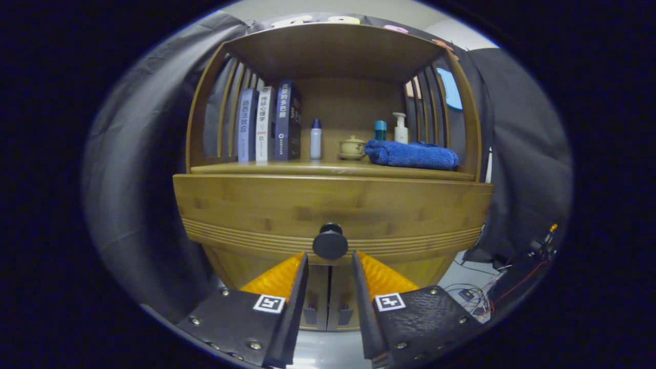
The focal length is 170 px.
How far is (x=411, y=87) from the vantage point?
46.4 centimetres

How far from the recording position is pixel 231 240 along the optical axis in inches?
7.74

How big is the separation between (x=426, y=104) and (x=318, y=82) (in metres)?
0.39

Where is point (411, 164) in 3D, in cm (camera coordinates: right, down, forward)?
(14.9, -5.6, 28.1)

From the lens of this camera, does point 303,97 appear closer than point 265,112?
No

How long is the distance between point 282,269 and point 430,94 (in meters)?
0.55

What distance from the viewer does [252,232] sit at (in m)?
0.20

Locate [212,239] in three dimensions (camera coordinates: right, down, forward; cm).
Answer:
(-17.9, 8.4, 19.7)

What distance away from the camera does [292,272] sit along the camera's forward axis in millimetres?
108

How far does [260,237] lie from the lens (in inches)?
7.69

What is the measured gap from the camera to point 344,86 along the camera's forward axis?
1.641ft

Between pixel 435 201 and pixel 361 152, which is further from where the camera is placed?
pixel 361 152

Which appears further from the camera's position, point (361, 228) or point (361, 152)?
point (361, 152)

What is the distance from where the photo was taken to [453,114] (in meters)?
0.58

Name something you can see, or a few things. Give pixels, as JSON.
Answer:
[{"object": "worktop", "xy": [287, 168]}, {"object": "knob", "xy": [330, 241]}]

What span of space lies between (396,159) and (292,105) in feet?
1.09

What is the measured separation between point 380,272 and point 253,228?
0.16 metres

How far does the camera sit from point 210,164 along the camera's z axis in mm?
290
